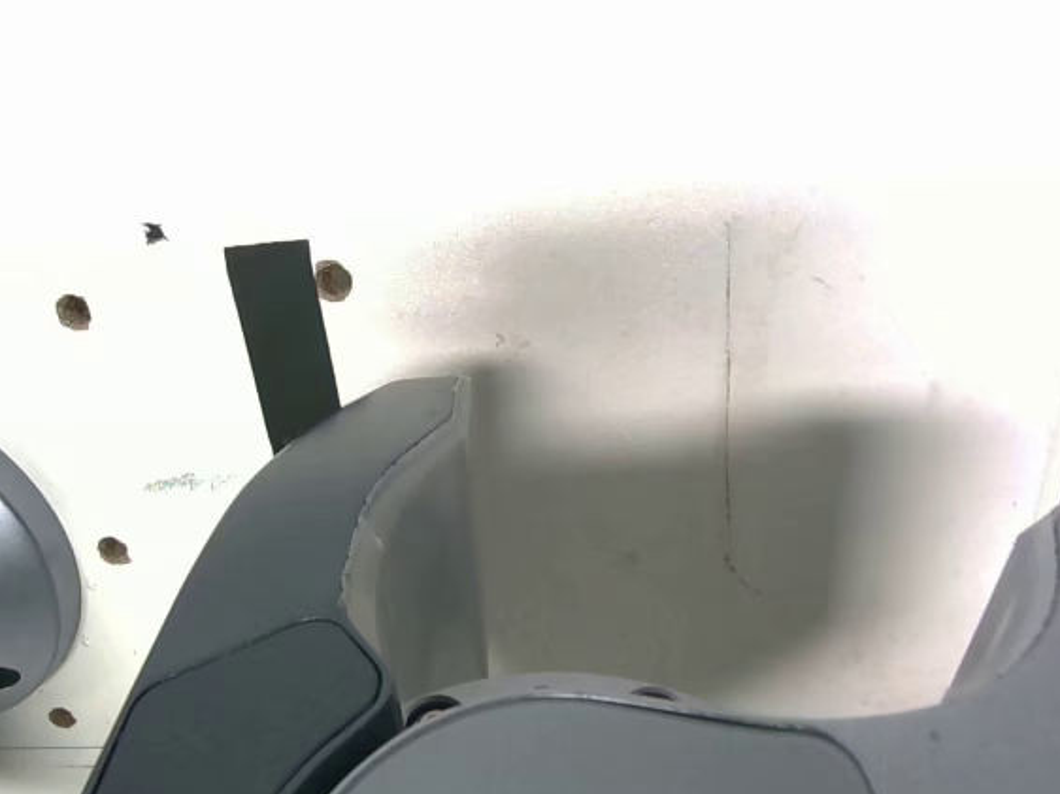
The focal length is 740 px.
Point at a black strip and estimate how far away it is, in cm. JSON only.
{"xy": [270, 274], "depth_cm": 16.9}
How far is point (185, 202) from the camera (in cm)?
16.4
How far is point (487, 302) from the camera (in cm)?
16.8
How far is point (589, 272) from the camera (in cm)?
16.3
